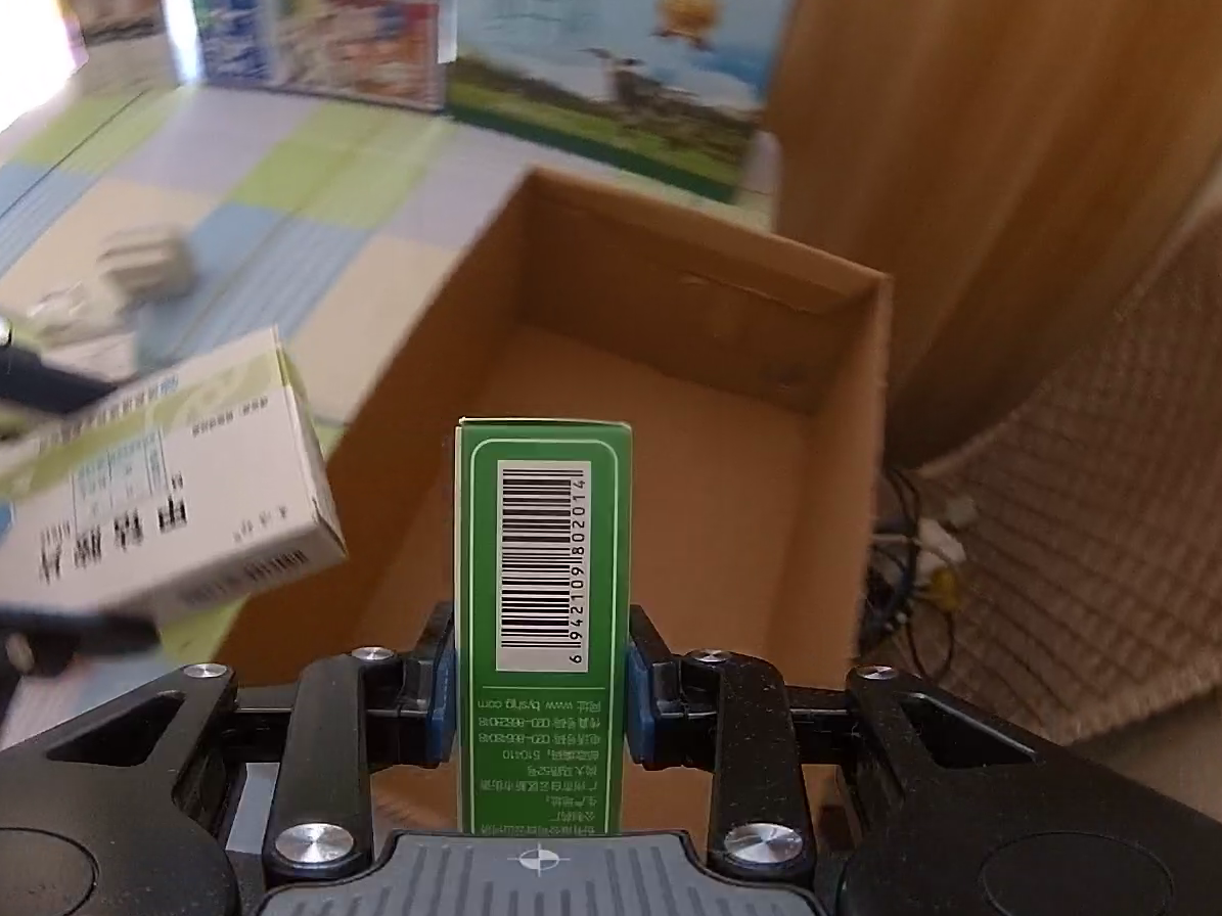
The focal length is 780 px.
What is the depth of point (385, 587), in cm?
40.6
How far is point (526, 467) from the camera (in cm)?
12.1
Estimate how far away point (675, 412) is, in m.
0.487
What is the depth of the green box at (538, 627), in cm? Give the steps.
Actual size ~ 2.6 cm
Endpoints: (456, 627), (627, 629)
Size in the image = sqrt((627 - 456)**2 + (629 - 627)**2) = 171 px
Depth = focal length * actual size / size in the image = 780 * 2.6 / 171 = 11.9 cm
